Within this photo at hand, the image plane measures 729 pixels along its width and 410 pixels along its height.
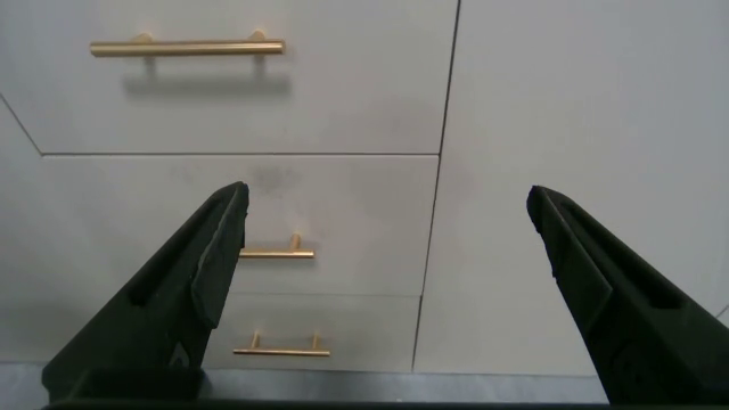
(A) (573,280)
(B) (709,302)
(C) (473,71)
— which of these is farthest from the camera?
(B) (709,302)

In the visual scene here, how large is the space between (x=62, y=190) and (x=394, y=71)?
1.216 ft

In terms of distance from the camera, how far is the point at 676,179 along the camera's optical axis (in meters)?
0.36

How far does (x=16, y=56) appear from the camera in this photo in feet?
0.96

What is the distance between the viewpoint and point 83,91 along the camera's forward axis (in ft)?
1.02

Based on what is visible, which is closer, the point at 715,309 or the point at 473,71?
the point at 473,71

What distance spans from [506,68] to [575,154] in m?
0.12

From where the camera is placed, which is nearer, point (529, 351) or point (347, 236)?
point (347, 236)

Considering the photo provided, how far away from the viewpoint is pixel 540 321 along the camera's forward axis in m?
0.54

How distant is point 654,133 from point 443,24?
0.719ft

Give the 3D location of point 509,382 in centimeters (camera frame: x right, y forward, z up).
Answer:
(28.4, 70.8, -34.0)

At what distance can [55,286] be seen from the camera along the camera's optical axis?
1.693 ft

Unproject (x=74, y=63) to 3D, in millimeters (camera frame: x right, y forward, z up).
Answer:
(-233, 295, 116)

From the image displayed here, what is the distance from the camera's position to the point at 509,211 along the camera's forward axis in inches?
15.52

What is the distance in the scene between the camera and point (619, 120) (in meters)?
0.32

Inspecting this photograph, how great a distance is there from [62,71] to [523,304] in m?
0.57

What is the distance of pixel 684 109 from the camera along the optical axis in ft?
1.01

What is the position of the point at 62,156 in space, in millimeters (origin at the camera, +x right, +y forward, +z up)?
(-296, 361, 49)

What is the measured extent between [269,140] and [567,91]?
0.855ft

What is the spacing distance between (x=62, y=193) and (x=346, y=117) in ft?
1.05

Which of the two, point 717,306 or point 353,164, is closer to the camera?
point 353,164

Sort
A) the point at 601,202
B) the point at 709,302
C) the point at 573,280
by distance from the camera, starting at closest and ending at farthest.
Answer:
1. the point at 573,280
2. the point at 601,202
3. the point at 709,302

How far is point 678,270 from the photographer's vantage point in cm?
45.3
